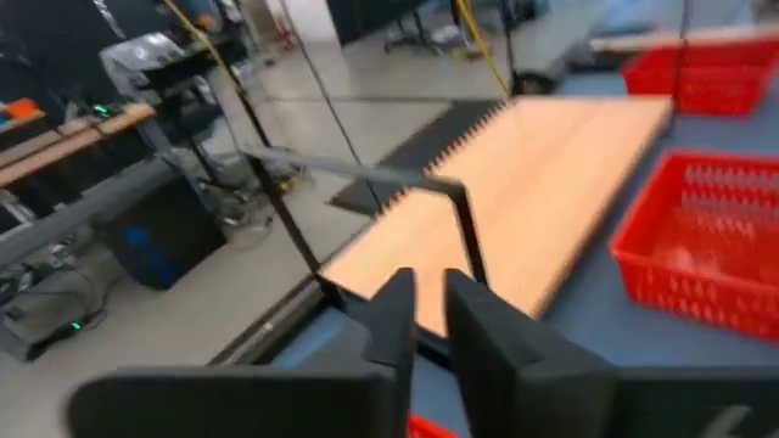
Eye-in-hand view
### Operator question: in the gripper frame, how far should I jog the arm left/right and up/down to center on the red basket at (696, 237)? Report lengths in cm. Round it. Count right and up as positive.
+25, -7

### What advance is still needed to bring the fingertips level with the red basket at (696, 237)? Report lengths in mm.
215

